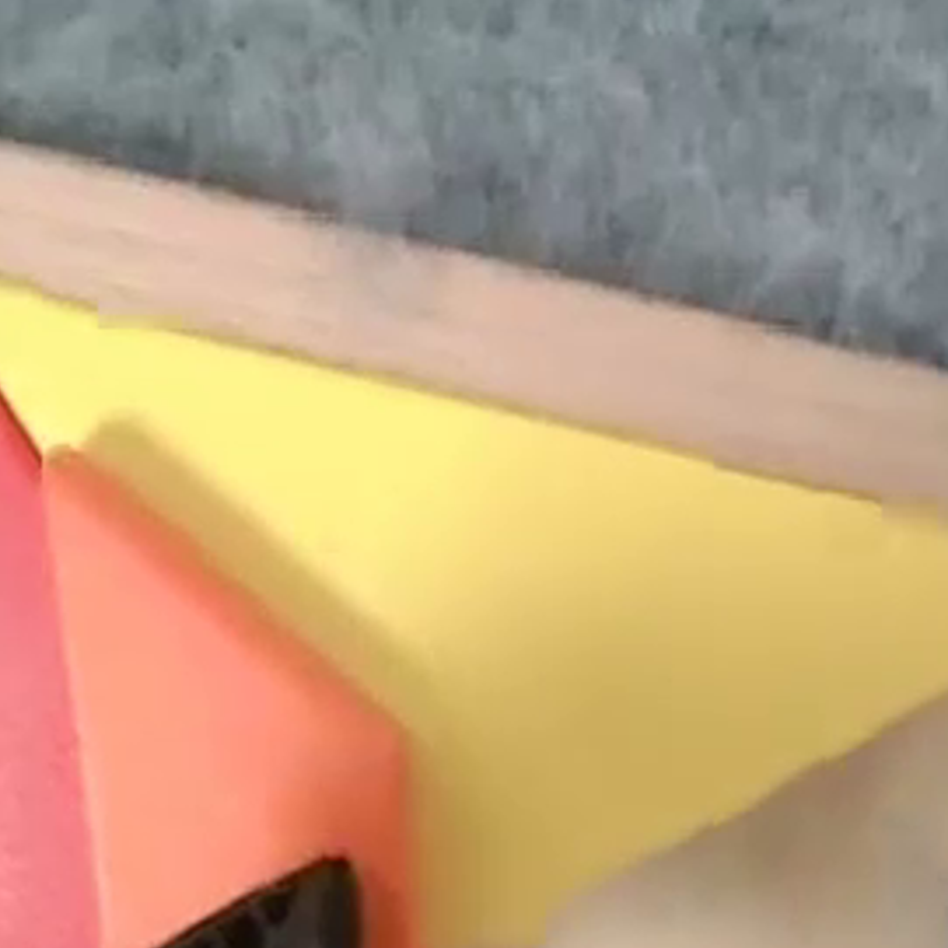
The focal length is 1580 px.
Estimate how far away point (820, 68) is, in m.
0.125
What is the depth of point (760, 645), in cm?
12.6
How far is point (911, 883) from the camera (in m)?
0.137
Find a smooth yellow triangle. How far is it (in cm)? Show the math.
Position in the image: (617, 631)
Endpoints: (423, 896), (542, 421)
Span in the image = sqrt((542 - 423)**2 + (896 - 421)**2) = 490 px
True span ~ 4.0 cm
Distance from the camera = focal length * true span / span in the image = 1580 * 4.0 / 490 = 12.9 cm
